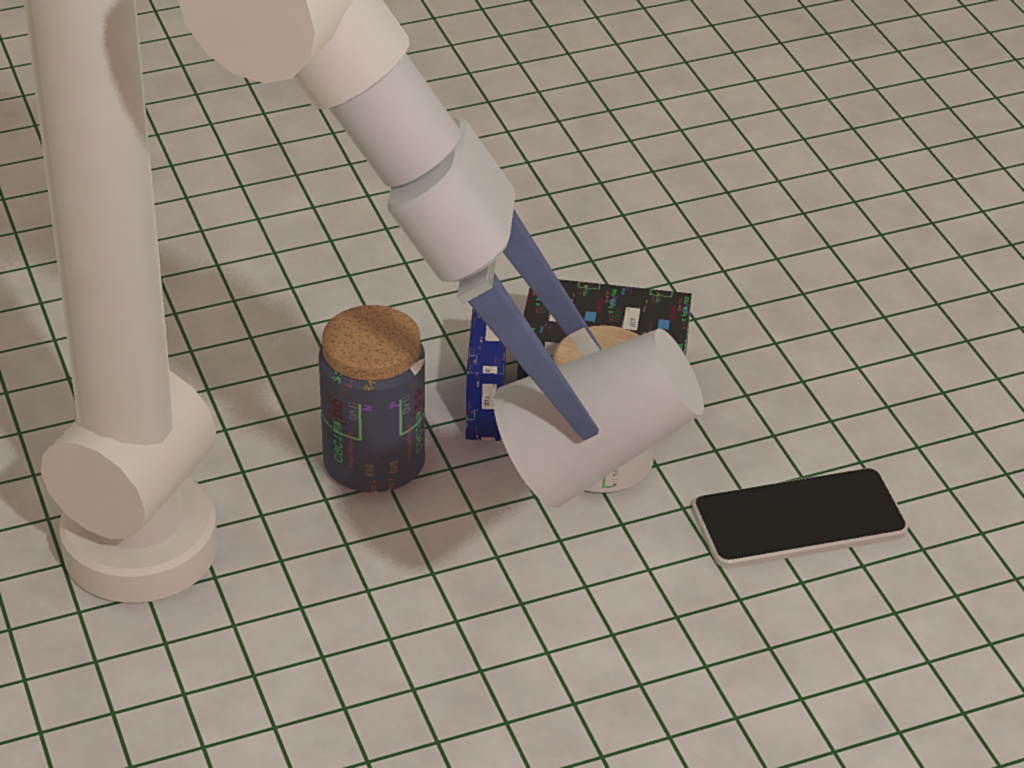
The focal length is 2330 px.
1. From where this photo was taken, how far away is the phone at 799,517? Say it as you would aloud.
Six feet.
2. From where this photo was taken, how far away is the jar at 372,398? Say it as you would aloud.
Six feet.
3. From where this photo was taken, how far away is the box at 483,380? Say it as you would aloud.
Six feet.
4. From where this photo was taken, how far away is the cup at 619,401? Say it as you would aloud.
Five feet.
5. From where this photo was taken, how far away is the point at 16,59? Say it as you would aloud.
Seven feet.
